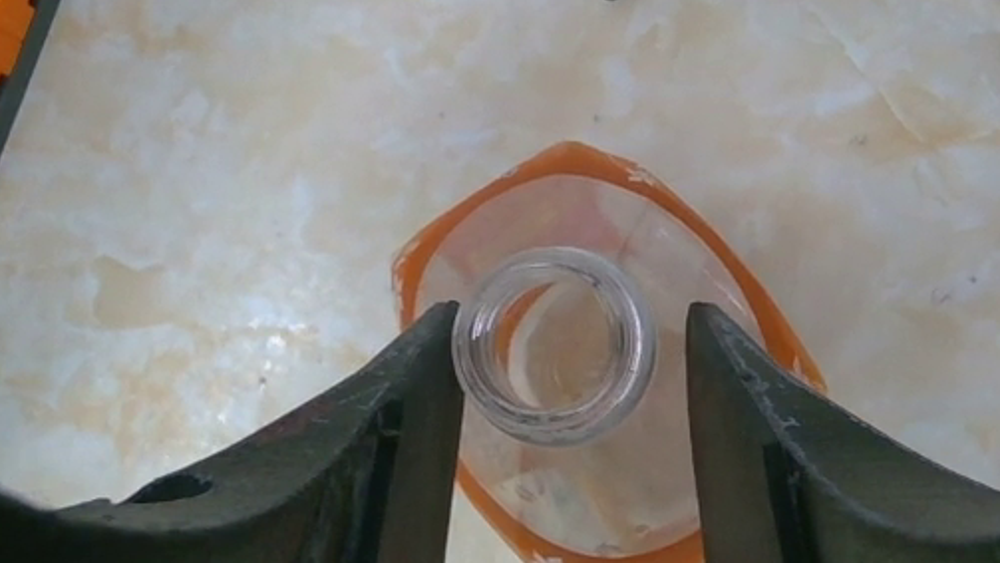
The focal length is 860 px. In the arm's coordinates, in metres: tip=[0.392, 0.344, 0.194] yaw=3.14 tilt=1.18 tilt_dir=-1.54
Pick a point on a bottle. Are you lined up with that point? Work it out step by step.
Bottle: pixel (571, 257)
Going straight down, the gripper lands at: (579, 323)
Gap right in the picture ≈ -0.001 m
Gap up in the picture ≈ 0.011 m
Picture right, in the arm's axes = (cos(yaw), sin(yaw)) = (cos(3.14), sin(3.14)) = (-1.000, 0.002)
Picture up, in the arm's axes = (-sin(yaw), cos(yaw)) = (-0.002, -1.000)
Move = gap right · picture right + gap up · picture up = -0.001 · (-1.000, 0.002) + 0.011 · (-0.002, -1.000) = (0.001, -0.011) m
Target = tip + move = (0.392, 0.344) + (0.001, -0.011) = (0.393, 0.333) m
Distance to move = √(0.001² + (-0.011)²) = 0.011 m
Lined up (within 0.02 m)? 0.011 < 0.02, so yes
